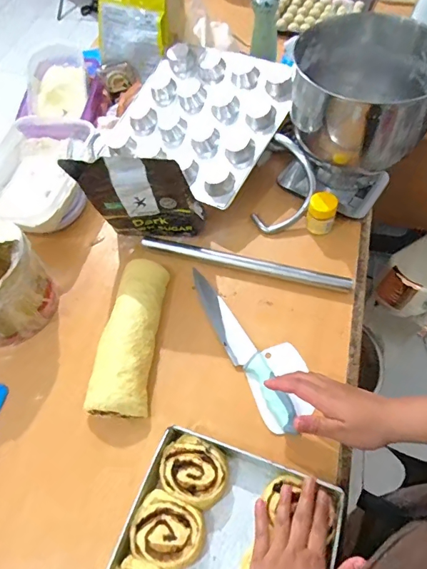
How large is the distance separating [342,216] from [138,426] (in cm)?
47.9

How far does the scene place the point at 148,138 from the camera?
0.813 metres

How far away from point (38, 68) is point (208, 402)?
2.651 ft

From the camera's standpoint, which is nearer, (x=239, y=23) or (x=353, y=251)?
(x=353, y=251)

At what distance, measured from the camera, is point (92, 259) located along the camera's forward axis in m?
0.738

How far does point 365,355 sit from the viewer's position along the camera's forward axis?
109.5cm

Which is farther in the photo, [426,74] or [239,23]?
[239,23]

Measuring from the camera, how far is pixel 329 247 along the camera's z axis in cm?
72.1

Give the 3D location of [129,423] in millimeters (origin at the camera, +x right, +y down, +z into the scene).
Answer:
(-116, 193, 591)

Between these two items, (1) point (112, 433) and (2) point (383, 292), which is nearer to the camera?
(1) point (112, 433)

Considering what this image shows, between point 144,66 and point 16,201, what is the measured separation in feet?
1.336

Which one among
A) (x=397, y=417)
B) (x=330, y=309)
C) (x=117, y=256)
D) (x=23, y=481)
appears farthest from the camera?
(x=117, y=256)

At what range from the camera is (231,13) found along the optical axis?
1.208 m

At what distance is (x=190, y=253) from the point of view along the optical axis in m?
0.727

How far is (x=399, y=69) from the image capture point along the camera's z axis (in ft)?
2.331

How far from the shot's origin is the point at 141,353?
23.94 inches

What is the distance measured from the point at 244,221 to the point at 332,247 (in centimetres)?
15.8

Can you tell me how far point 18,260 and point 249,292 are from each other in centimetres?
34.7

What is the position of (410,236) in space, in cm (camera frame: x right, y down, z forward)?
(62.4, -15.3, 135.7)

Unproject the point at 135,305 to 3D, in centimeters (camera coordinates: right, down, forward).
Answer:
(-11.6, 3.1, 63.4)

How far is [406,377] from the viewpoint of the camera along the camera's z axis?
4.295ft

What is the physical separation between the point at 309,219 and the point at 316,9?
0.672m

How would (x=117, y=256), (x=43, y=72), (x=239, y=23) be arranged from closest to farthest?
(x=117, y=256) < (x=43, y=72) < (x=239, y=23)
